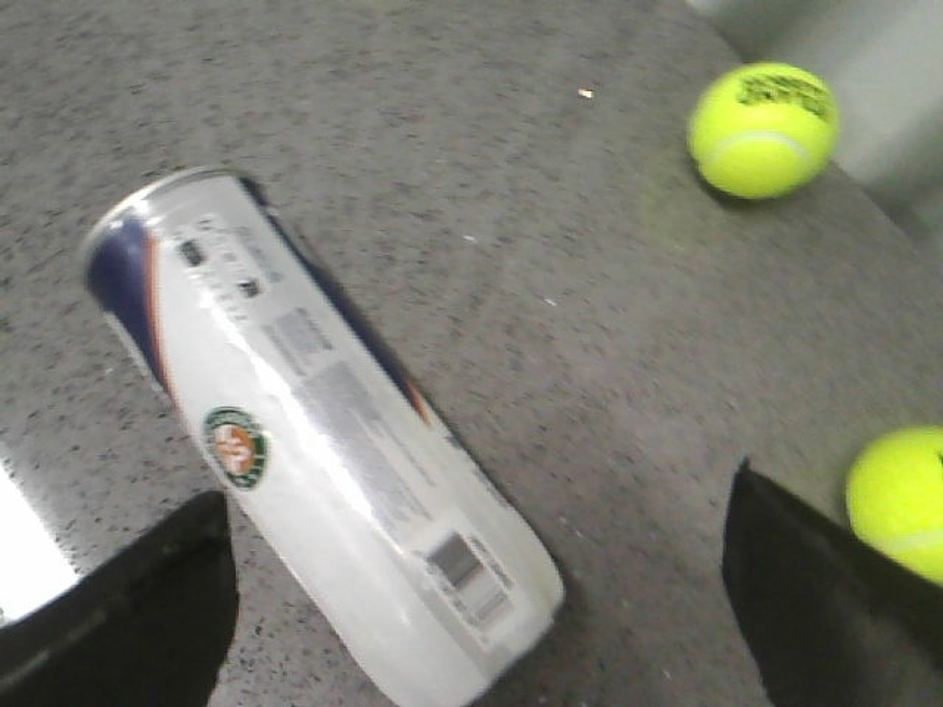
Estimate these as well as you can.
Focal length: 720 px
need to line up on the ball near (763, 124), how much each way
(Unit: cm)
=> right by 13.4, up by 4.6
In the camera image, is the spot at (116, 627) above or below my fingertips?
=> below
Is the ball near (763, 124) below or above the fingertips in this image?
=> above
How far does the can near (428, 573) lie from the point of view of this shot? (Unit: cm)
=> 22.4
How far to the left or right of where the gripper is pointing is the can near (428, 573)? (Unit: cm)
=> left by 1.5
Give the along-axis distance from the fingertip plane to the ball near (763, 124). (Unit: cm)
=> 24.5
